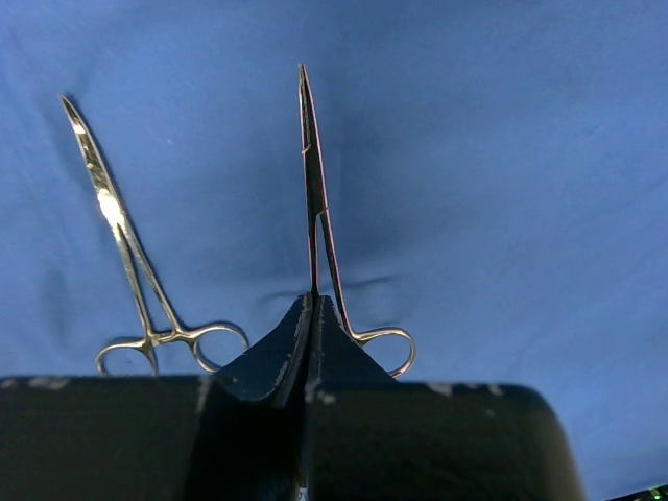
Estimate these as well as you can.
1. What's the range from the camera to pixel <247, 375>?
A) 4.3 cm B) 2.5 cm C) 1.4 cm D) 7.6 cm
D) 7.6 cm
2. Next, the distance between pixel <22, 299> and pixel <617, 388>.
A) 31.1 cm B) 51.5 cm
A) 31.1 cm
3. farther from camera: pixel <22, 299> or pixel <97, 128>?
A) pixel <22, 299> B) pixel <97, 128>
A) pixel <22, 299>
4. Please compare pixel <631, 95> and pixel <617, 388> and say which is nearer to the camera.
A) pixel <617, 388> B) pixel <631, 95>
B) pixel <631, 95>
